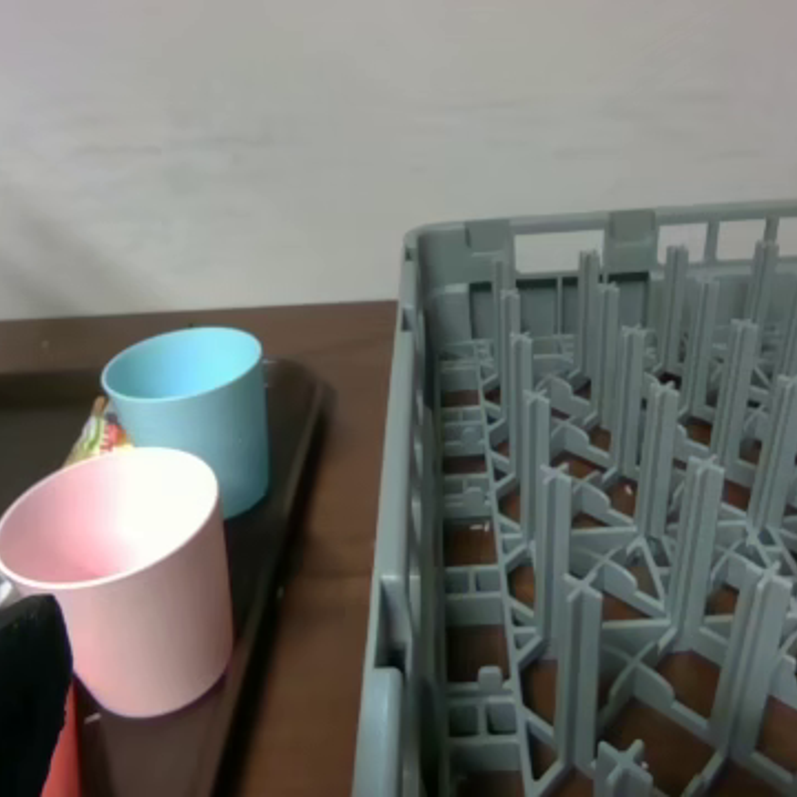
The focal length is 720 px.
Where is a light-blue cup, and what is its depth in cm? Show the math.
Position in the image: (191, 423)
Endpoints: (126, 429), (265, 418)
Size in pixels = √((265 - 126)² + (429 - 418)²) = 139 px
True size ≈ 6.5 cm
Depth = focal length · true size / size in pixels = 720 · 6.5 / 139 = 33.7 cm
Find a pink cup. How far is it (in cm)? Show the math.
Position in the image: (107, 539)
Endpoints: (69, 468), (217, 675)
Size in pixels = √((217 - 69)² + (675 - 468)²) = 254 px
True size ≈ 9.9 cm
Depth = focal length · true size / size in pixels = 720 · 9.9 / 254 = 28.1 cm
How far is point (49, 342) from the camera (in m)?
0.597
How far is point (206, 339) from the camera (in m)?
0.381
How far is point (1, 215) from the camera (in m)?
0.603
